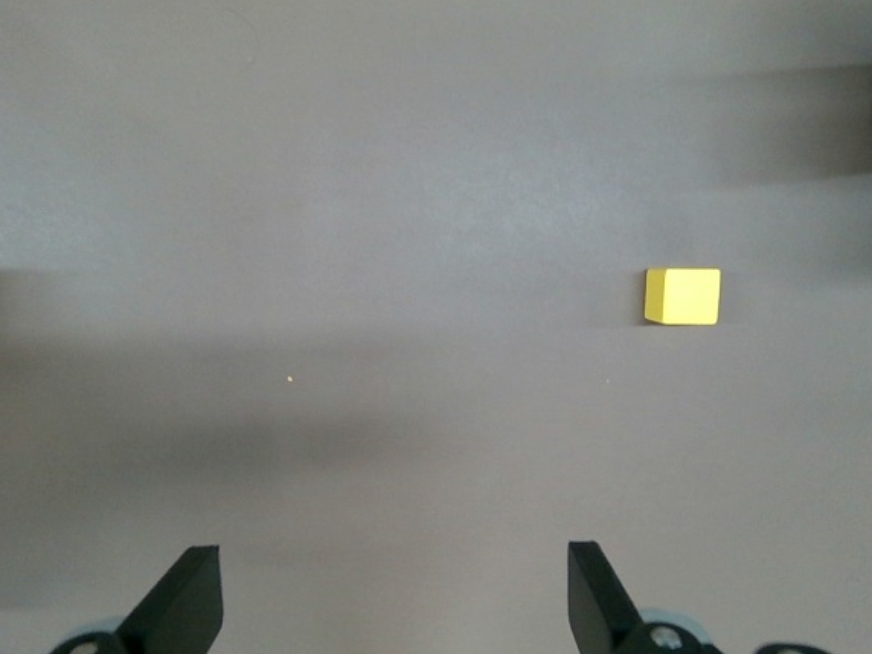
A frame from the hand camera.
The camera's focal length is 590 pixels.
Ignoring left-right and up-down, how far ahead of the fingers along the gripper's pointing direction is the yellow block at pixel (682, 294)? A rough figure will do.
Approximately 37cm.
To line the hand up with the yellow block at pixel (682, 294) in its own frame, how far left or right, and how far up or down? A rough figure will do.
24cm right / 6cm up.
